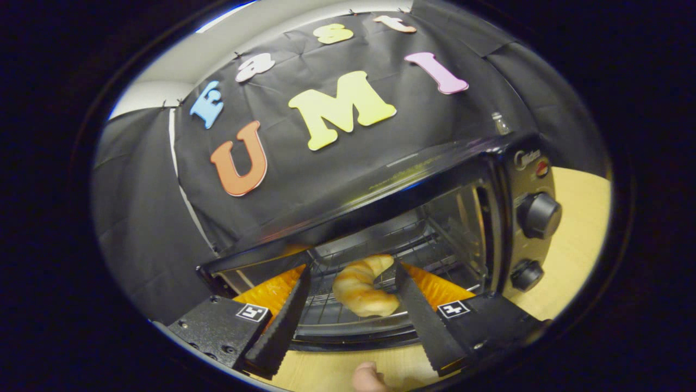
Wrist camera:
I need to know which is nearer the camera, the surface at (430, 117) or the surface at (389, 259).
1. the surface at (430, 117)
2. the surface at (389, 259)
2
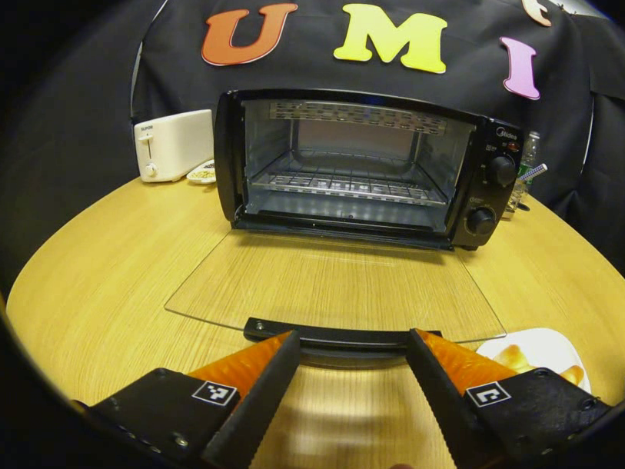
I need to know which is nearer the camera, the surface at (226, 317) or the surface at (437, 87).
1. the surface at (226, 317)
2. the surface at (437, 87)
1
